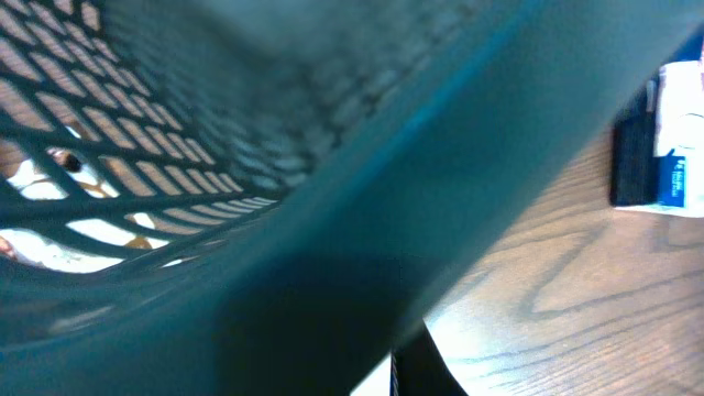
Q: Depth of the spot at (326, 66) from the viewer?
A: 300 millimetres
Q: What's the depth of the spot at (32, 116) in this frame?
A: 302 millimetres
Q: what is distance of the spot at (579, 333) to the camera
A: 312 millimetres
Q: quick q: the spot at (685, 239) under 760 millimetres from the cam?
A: Yes
